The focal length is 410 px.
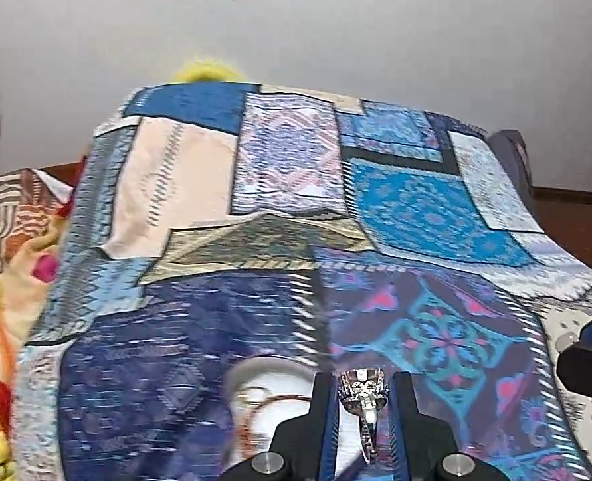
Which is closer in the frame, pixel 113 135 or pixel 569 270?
pixel 569 270

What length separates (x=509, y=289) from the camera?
396 millimetres

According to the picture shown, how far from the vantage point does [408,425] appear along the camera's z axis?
0.278ft

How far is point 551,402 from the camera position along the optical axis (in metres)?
0.27

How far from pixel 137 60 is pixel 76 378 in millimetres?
1292

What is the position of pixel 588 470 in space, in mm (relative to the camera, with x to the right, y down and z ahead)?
(221, 177, 218)

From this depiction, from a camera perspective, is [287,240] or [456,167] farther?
[456,167]

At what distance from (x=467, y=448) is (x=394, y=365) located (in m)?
0.08

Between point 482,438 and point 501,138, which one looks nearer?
point 482,438

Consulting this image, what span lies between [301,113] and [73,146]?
1.10m

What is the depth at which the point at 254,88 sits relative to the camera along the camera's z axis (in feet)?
2.50

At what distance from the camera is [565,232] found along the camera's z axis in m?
1.64

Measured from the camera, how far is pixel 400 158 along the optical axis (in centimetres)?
69.0

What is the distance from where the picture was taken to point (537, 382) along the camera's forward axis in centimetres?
28.1

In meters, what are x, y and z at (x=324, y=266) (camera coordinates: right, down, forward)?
(0.025, 0.023, 0.362)

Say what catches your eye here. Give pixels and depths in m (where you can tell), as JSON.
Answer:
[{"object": "silver ring", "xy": [365, 406]}, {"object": "box", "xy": [265, 406], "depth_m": 0.240}]

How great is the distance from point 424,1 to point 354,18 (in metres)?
0.26

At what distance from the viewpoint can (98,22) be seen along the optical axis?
3.755ft
